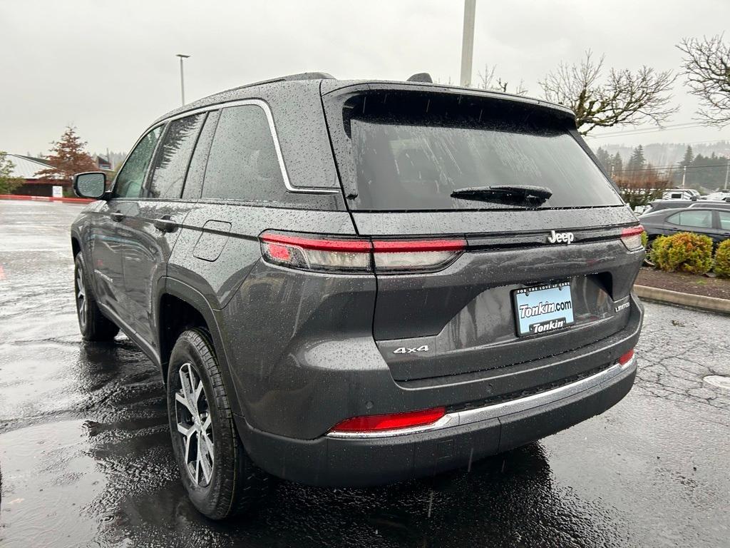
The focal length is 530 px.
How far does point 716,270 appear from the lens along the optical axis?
9.12 m

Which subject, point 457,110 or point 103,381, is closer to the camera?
point 457,110

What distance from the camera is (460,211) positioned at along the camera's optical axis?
1.97 m

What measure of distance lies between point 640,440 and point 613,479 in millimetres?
602

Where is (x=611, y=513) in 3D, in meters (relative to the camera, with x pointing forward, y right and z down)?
(2.57, 1.19, 1.15)

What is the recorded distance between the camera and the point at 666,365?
15.6 feet

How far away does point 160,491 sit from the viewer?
2.67 metres

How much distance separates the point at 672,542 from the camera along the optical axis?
92.9 inches

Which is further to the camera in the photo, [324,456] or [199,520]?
[199,520]

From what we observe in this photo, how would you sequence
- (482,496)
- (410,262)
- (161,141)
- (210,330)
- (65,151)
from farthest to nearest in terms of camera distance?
(65,151) → (161,141) → (482,496) → (210,330) → (410,262)

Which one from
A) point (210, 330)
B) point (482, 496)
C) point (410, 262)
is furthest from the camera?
point (482, 496)

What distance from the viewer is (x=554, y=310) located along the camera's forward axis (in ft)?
7.25

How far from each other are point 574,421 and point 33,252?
11.8 m

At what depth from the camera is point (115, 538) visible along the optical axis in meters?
2.31

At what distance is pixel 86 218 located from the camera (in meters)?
4.57

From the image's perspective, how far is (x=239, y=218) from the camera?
2145mm

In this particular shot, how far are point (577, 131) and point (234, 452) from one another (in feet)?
7.67

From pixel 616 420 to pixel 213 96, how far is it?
3.26 meters

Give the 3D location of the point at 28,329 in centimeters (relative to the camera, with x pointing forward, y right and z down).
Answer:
(547, -346, 57)

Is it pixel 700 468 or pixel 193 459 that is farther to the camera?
pixel 700 468

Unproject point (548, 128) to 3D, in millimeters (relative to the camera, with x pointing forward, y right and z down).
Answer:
(2633, 907, -720)

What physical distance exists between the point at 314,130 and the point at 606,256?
1401mm

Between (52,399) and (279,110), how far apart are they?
2.88 m
